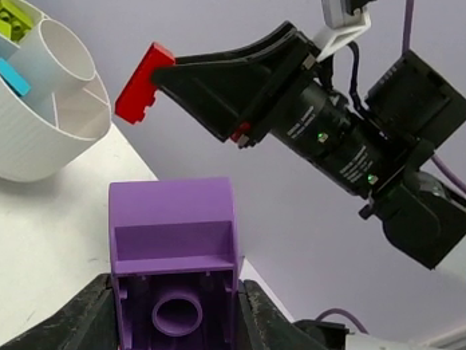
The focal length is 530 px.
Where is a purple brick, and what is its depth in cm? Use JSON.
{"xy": [173, 232], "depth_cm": 13.1}
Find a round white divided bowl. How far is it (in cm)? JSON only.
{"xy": [22, 138], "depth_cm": 41.8}
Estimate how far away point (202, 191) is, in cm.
13.5
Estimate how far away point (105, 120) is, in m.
0.498
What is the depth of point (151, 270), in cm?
13.0
